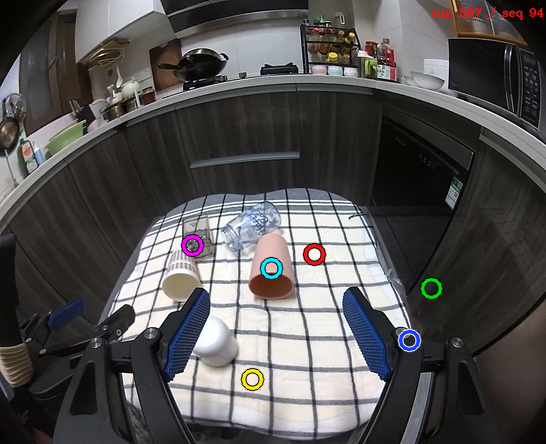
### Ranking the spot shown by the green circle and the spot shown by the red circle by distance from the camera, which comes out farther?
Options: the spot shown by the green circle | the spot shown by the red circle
the spot shown by the green circle

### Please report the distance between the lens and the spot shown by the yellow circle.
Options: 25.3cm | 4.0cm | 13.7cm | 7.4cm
25.3cm

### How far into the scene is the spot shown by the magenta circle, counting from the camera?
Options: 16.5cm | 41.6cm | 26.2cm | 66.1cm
41.6cm

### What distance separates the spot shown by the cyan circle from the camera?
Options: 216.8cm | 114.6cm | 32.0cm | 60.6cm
32.0cm

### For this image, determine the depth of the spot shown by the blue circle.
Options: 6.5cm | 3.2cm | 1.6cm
6.5cm

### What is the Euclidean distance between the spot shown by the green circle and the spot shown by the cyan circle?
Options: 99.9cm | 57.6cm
57.6cm

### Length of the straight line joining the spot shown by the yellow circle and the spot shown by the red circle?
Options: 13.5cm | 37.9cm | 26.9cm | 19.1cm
26.9cm

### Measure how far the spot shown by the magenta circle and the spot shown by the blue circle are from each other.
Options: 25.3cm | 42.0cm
42.0cm

